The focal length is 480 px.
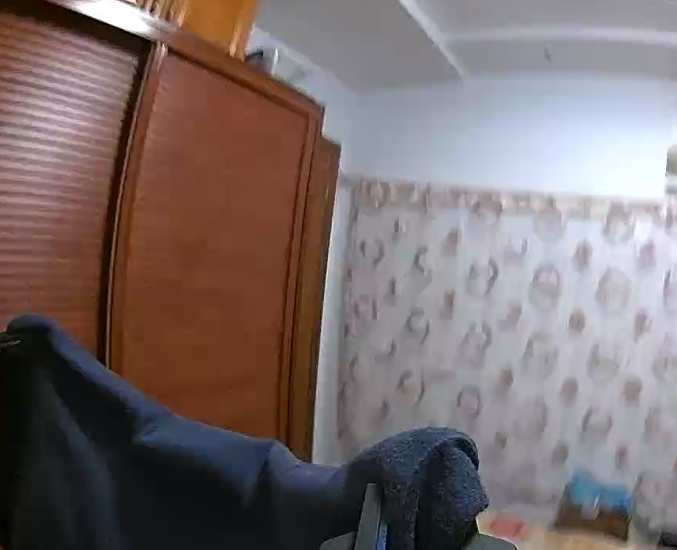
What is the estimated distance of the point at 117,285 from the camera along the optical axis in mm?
1207

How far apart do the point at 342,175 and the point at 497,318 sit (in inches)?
45.41

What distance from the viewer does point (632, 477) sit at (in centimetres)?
169.1

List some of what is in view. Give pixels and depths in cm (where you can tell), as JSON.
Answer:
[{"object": "wooden louvred wardrobe", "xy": [28, 234], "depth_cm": 98.5}, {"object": "cloth", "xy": [122, 469]}]

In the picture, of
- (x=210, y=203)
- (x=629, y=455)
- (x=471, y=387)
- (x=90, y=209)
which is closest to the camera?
(x=90, y=209)

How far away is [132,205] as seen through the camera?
122.9 centimetres

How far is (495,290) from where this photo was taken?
2.163 metres

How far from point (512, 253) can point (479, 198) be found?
32.1 centimetres

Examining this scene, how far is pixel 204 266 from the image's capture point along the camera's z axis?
4.849ft

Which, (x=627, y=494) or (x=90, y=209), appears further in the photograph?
(x=627, y=494)

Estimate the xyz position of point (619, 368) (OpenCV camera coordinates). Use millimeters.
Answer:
(1208, 366, 1819)

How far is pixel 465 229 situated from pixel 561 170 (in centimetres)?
54.0

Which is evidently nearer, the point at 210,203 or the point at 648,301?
the point at 210,203

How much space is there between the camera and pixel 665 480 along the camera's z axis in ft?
5.252

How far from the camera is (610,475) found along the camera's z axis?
1753 millimetres

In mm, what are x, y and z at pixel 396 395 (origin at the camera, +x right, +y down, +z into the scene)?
(284, 597, 2346)

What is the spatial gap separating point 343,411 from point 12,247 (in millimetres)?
1914

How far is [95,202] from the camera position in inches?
44.81
